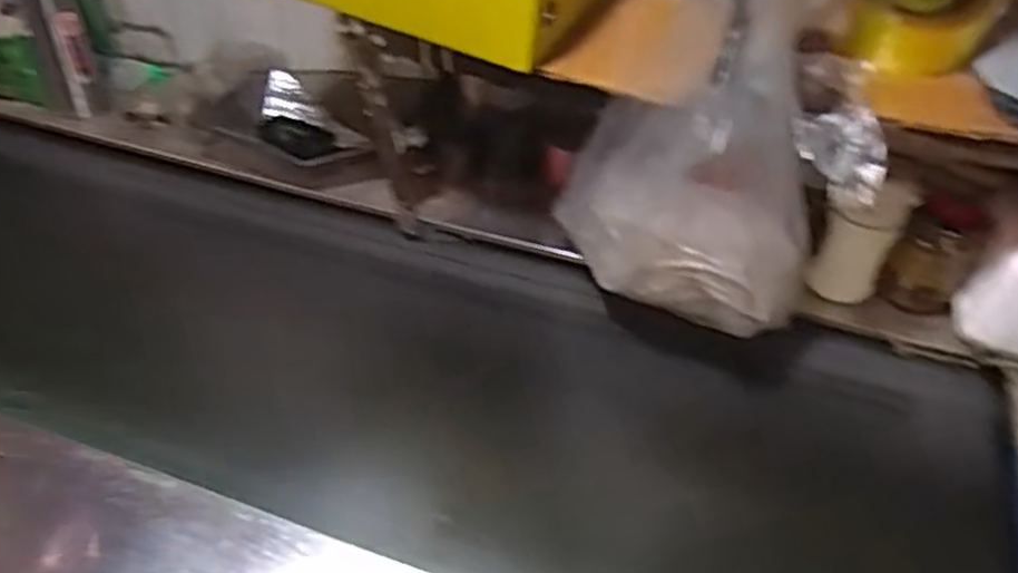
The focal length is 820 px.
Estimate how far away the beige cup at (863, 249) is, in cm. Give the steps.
Opposite edges: (891, 178), (828, 301)
Real size ≈ 15.7 cm
Size in pixels = √((891 - 828)² + (301 - 178)²) = 138 px
Distance = focal length × real size / size in pixels = 820 × 15.7 / 138 = 93.3 cm
